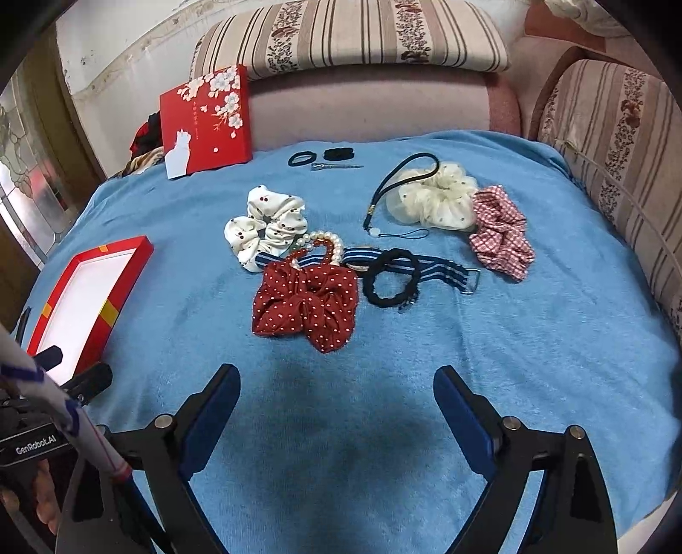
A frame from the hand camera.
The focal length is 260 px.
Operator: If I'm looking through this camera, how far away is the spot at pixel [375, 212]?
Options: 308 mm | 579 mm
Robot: 308 mm
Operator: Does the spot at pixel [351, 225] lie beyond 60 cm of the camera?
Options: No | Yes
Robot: No
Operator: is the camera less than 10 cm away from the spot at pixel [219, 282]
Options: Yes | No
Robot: No
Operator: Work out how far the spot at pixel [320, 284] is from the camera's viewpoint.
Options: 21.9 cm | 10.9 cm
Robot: 21.9 cm
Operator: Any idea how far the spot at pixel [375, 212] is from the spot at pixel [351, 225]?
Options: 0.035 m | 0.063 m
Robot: 0.035 m
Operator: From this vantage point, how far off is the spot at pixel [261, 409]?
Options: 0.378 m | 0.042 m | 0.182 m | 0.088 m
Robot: 0.182 m
